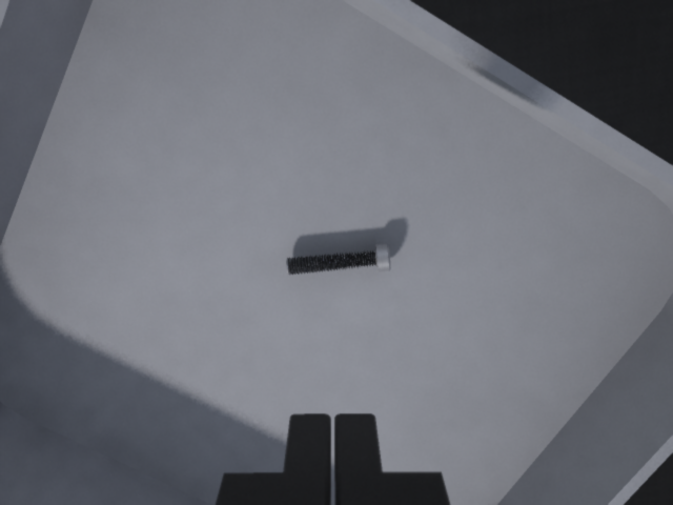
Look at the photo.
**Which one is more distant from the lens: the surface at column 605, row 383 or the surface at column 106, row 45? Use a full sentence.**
From the camera's viewpoint, the farther of the surface at column 605, row 383 and the surface at column 106, row 45 is the surface at column 605, row 383.

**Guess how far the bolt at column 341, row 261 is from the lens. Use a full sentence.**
Along the camera's viewing axis, the bolt at column 341, row 261 is 227 mm out.

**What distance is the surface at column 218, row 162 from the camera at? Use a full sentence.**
By my estimate, the surface at column 218, row 162 is 225 mm from the camera.

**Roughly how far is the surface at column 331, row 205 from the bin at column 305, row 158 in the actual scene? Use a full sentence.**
The Euclidean distance from the surface at column 331, row 205 to the bin at column 305, row 158 measures 23 mm.

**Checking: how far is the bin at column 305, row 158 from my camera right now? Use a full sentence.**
The bin at column 305, row 158 sits 223 mm from the camera.

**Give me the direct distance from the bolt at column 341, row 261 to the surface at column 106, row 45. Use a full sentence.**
The real-world distance between the bolt at column 341, row 261 and the surface at column 106, row 45 is approximately 127 mm.

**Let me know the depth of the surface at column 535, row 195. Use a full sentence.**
From the lens, the surface at column 535, row 195 is about 224 mm away.

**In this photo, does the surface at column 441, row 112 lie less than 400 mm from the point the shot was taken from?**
Yes.

